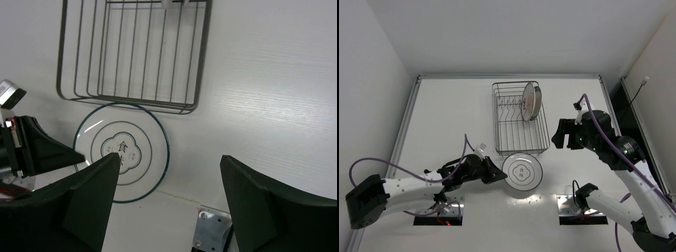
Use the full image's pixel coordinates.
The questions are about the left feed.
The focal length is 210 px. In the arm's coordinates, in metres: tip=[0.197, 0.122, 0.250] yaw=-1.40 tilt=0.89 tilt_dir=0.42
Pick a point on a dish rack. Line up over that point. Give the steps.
Dish rack: pixel (131, 57)
Going straight down, the gripper lands at: (209, 138)
Error right in the picture ≈ -0.157 m
Error up in the picture ≈ 0.169 m
Picture right, in the arm's axes = (cos(yaw), sin(yaw)) = (cos(-1.40), sin(-1.40)) = (0.170, -0.985)
Picture up, in the arm's axes = (-sin(yaw), cos(yaw)) = (0.985, 0.170)
Move = error right × picture right + error up × picture up = -0.157 × (0.170, -0.985) + 0.169 × (0.985, 0.170) = (0.140, 0.183) m
Target = tip + move = (0.197, 0.122) + (0.140, 0.183) = (0.337, 0.305) m
Length of the move = √(0.140² + 0.183²) = 0.230 m
Already lined up (within 0.02 m)? 0.230 ≥ 0.02, so no
